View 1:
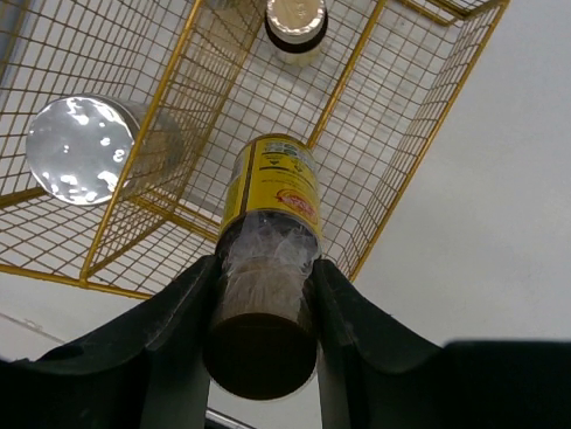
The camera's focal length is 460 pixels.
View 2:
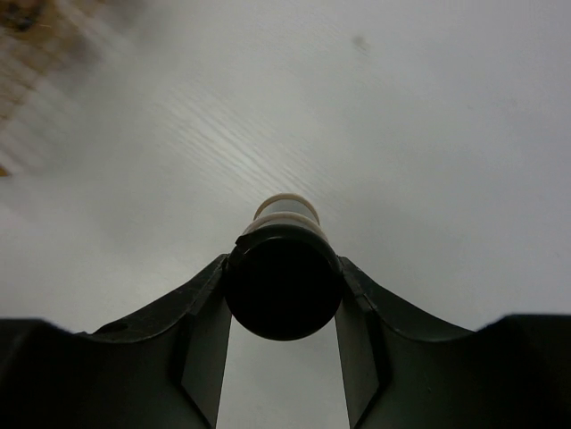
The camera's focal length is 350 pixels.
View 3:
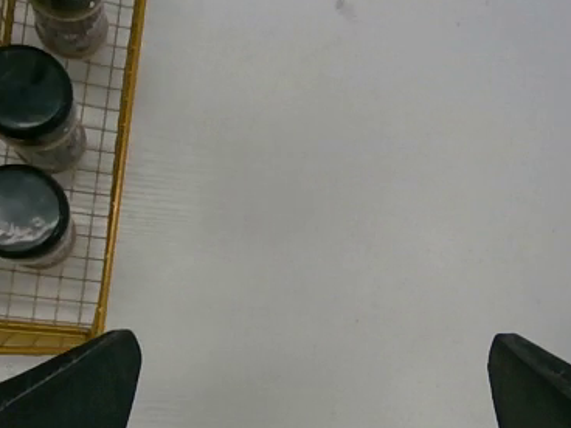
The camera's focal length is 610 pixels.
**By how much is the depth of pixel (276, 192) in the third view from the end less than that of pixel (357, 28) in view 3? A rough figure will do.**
339 mm.

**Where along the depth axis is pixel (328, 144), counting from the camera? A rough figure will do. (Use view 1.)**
About 411 mm.

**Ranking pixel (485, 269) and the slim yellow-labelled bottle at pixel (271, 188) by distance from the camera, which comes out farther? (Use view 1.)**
Pixel (485, 269).

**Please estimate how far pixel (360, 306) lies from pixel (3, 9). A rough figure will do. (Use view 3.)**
About 316 mm.

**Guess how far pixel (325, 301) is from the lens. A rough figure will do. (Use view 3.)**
About 463 mm.

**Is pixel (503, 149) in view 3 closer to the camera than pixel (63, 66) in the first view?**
No.

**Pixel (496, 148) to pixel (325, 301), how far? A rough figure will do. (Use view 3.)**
About 213 mm.

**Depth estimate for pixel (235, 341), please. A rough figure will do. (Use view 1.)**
About 110 mm.

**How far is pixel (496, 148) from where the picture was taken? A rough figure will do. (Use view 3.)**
About 534 mm.

